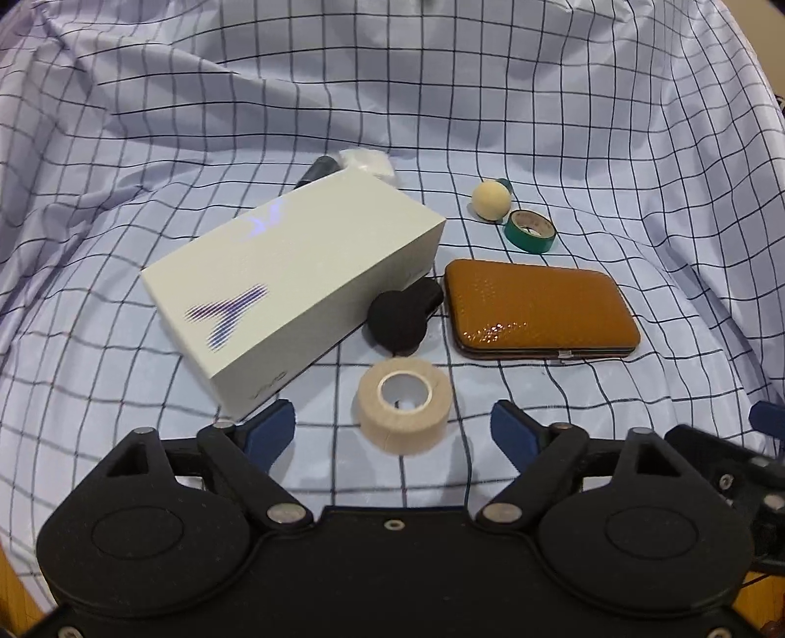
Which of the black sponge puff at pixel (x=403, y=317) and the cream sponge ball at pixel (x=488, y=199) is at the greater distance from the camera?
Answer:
cream sponge ball
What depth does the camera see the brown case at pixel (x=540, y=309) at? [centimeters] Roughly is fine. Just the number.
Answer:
24
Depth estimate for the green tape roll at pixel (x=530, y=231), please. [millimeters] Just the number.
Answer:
311
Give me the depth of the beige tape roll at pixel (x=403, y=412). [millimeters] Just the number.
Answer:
175
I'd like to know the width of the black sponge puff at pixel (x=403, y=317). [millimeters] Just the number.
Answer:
35
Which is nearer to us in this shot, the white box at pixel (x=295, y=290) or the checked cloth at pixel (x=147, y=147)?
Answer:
white box
